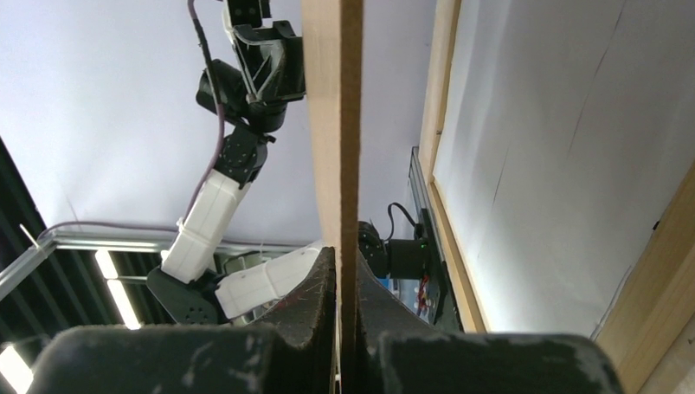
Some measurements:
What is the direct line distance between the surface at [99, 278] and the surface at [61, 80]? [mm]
Approximately 2147 millimetres

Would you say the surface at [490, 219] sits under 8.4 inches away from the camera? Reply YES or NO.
NO

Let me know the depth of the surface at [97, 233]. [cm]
Approximately 96.9 centimetres

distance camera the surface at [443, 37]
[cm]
Approximately 53.0 centimetres

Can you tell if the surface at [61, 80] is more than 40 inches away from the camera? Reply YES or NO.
NO

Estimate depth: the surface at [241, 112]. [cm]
Approximately 52.5 centimetres

